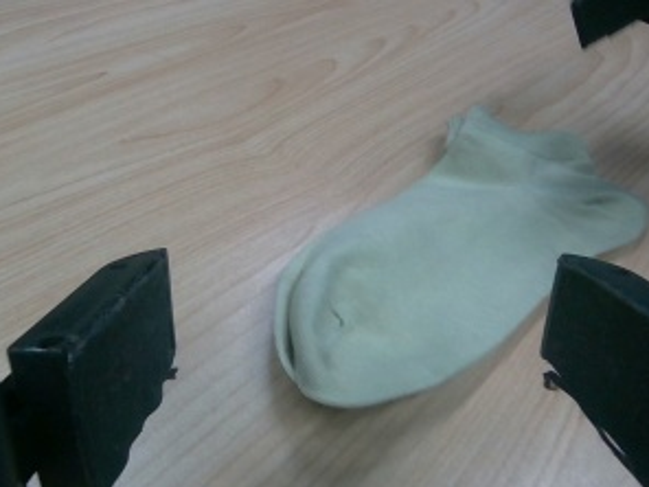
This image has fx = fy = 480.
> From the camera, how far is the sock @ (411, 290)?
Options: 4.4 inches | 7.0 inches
7.0 inches
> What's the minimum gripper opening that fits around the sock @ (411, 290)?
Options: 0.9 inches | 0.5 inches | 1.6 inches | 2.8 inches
2.8 inches
